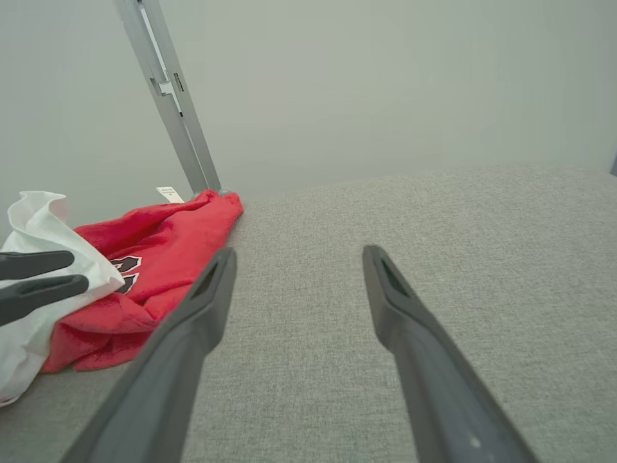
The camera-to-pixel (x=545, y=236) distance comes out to 26.5 centimeters.
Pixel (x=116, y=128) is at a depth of 66.6 centimeters.
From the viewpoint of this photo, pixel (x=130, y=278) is 25.7 centimeters away.
